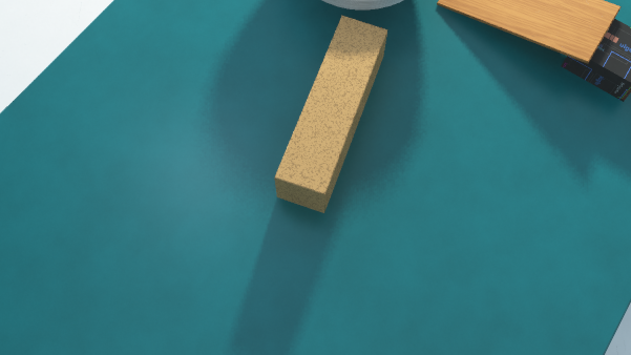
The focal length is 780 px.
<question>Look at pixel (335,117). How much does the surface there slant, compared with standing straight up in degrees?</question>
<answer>90°</answer>
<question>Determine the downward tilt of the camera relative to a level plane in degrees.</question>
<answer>70°</answer>
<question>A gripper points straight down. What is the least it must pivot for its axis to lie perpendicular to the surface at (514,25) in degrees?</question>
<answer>15°</answer>
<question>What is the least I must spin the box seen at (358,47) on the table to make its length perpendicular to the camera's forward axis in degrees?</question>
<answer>70°</answer>
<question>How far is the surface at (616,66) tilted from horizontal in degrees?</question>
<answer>1°</answer>
